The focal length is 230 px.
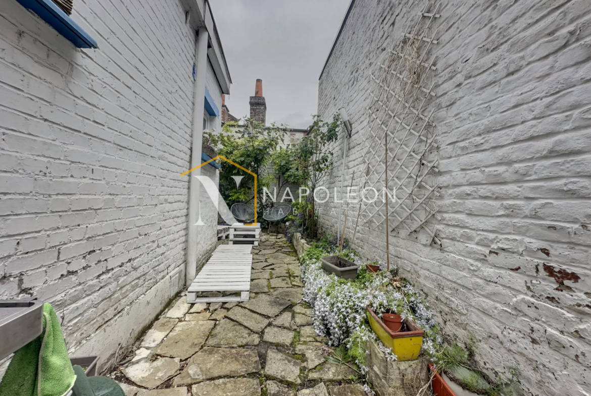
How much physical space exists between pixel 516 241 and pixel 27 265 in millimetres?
2516

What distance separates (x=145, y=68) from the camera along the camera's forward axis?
6.72 ft

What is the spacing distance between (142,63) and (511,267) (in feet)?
10.1

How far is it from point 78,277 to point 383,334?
1993mm

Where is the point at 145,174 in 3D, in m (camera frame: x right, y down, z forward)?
(-1.38, -0.21, 2.13)

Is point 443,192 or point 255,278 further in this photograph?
point 255,278

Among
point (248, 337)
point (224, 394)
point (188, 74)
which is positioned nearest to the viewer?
point (224, 394)

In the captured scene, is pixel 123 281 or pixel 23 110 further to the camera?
pixel 123 281

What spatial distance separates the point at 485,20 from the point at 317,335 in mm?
2846

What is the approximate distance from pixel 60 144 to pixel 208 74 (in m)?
3.62

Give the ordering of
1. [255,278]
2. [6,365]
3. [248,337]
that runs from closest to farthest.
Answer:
1. [6,365]
2. [248,337]
3. [255,278]

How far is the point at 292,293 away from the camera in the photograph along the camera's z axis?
10.4 ft

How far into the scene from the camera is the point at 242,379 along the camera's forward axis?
168 cm

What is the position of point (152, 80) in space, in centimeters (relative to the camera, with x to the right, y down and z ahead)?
(-134, -110, 218)

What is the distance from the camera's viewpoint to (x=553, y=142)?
46.1 inches

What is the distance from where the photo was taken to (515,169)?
1.34 meters

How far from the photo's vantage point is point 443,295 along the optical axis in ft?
5.88

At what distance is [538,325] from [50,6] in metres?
2.75

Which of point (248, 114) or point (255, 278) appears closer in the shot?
point (255, 278)

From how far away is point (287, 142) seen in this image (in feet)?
36.8

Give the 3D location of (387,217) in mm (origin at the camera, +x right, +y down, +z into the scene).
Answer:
(990, 211, 2488)

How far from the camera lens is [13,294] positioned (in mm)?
1021

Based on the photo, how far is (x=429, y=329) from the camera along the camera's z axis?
72.4 inches
